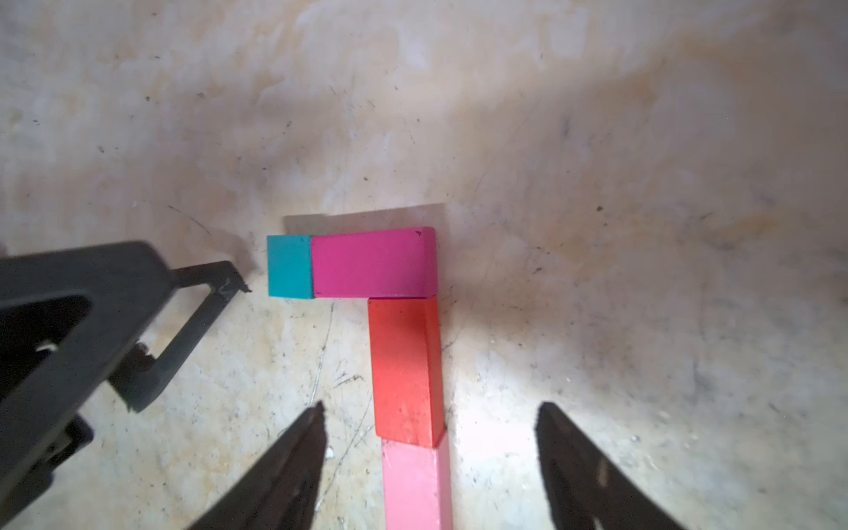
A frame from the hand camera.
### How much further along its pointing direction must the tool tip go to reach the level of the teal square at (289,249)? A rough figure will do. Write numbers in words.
seven centimetres

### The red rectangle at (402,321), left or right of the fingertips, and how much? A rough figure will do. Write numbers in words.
one centimetre left

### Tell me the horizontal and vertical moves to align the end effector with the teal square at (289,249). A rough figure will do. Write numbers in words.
seven centimetres left, then three centimetres up

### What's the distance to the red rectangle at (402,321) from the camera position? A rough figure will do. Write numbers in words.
thirteen centimetres

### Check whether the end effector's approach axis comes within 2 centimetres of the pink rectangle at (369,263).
no

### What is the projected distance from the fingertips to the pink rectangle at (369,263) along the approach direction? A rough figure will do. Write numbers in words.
six centimetres

